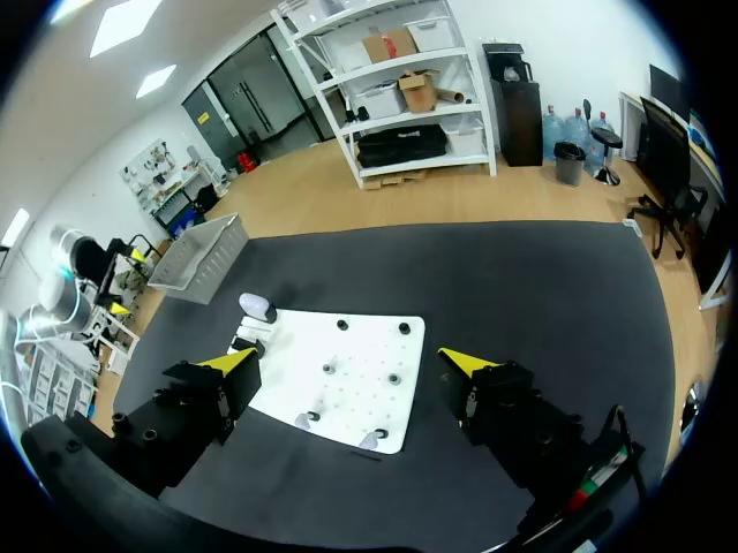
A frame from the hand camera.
Query: Looking at this photo, is point 369,103 farther from the camera than point 276,274?
[A] Yes [B] No
Result: [A]
Query: Tell me whether the board seen at 358,403 is closer to the camera than point 278,196.
[A] No [B] Yes
Result: [B]
Query: Point 421,75 farther than point 525,349 by?
[A] 31 cm [B] 92 cm [C] 45 cm [D] 64 cm
Result: [B]
Query: How much distance separates the camera from point 481,160?
[A] 673 cm [B] 1417 cm [C] 320 cm [D] 152 cm
Result: [D]
Query: For this image, is point 469,461 less than 35 cm away from the camera?
[A] Yes [B] No
Result: [A]
